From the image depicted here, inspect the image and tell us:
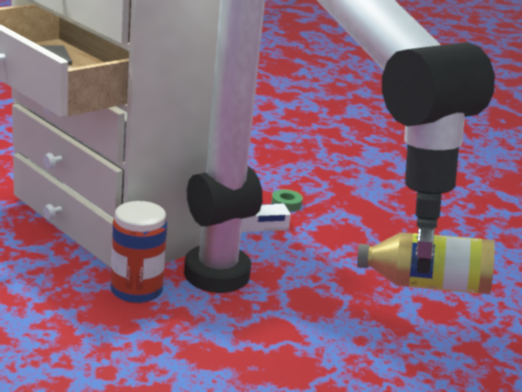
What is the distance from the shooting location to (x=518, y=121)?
245.2 cm

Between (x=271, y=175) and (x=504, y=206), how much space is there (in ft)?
1.670

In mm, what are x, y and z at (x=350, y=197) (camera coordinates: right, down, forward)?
(189, 3, 1924)

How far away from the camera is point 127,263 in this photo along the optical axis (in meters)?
1.446

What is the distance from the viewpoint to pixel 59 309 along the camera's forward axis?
144.8cm

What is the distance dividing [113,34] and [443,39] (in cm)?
194.0

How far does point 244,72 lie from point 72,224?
45.1cm

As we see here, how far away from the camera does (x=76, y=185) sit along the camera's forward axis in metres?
1.569

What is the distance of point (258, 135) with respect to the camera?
217.1 cm

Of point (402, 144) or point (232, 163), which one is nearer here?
point (232, 163)

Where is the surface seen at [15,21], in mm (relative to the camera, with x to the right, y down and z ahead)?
(-431, -306, 1595)

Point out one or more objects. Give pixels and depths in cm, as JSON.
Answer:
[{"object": "jar", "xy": [138, 251], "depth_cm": 143.5}]

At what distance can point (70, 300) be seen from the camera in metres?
1.474

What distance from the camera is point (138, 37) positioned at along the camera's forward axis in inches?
53.78

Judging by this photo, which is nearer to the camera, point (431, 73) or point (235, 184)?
point (431, 73)

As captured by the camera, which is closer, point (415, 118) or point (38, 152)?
point (415, 118)

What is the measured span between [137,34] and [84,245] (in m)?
0.423

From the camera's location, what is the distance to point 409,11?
134.01 inches
